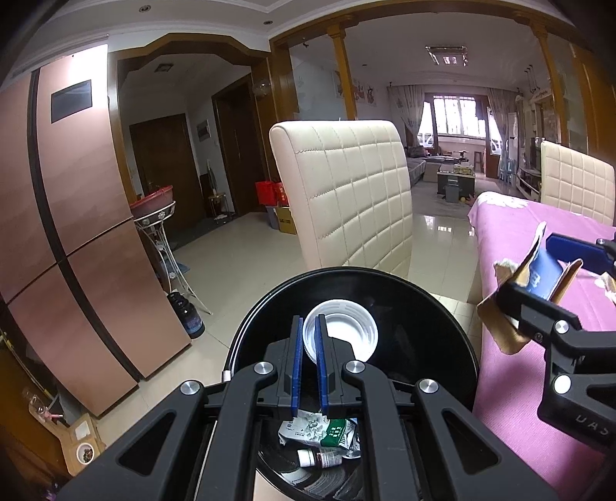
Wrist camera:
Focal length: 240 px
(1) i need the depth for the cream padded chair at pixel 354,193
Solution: About 404mm from the camera.
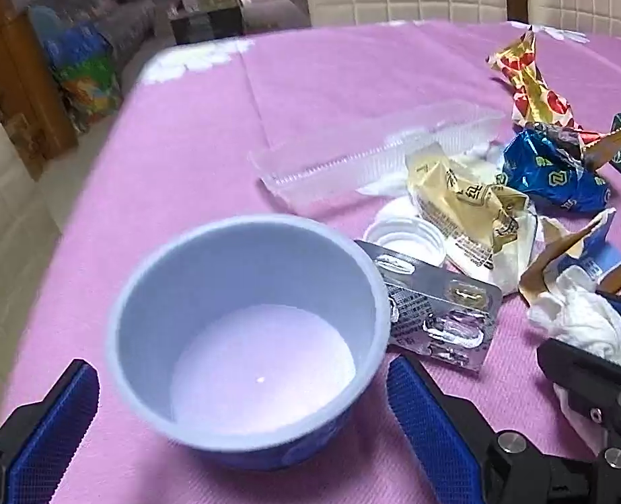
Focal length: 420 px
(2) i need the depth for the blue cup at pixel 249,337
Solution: About 166mm from the camera.
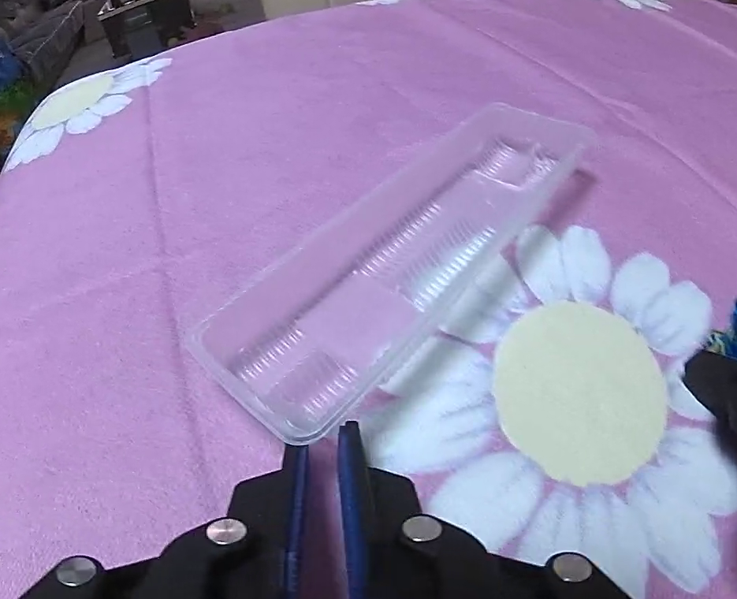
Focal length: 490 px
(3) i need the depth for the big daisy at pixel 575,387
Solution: About 136mm from the camera.
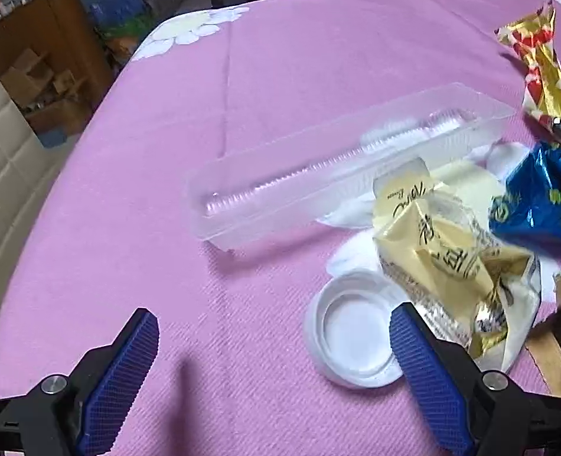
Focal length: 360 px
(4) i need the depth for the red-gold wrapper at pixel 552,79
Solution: About 179mm from the camera.
